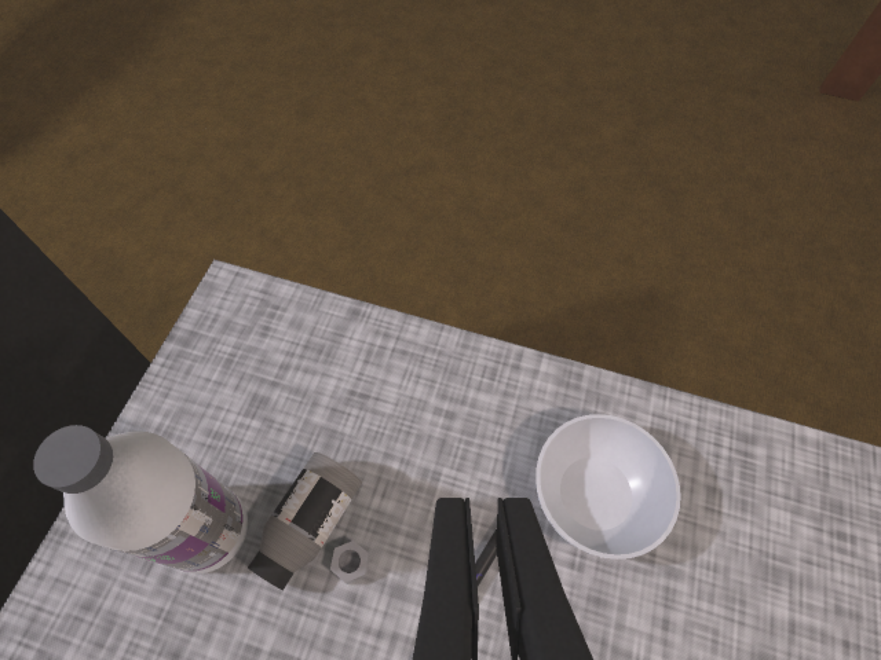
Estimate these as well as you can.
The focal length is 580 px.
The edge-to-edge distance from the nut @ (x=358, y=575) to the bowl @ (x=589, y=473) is 5 inches.
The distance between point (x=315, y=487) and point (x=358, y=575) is 3 inches.
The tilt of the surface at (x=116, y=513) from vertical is 26°.
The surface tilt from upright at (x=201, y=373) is 90°.
